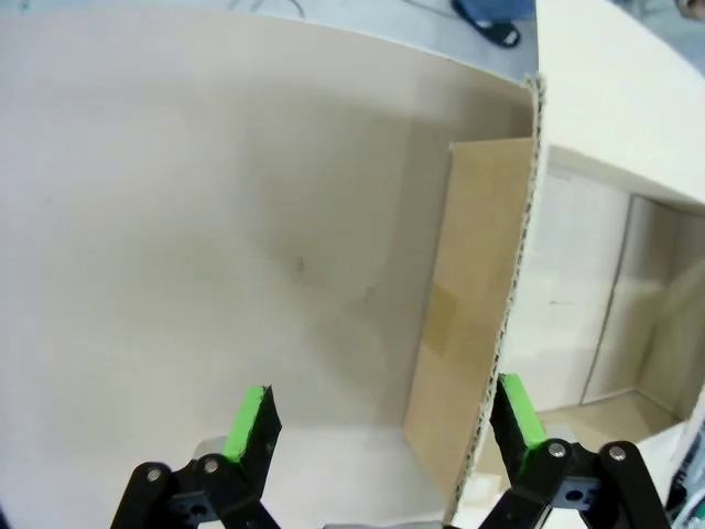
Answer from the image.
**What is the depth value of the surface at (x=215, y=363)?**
about 278 mm

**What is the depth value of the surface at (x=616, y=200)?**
about 338 mm

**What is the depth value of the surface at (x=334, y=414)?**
about 314 mm

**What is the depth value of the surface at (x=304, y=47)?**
about 244 mm

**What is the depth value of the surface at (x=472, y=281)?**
about 247 mm

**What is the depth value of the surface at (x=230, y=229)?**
about 260 mm

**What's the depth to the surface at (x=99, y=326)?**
about 250 mm

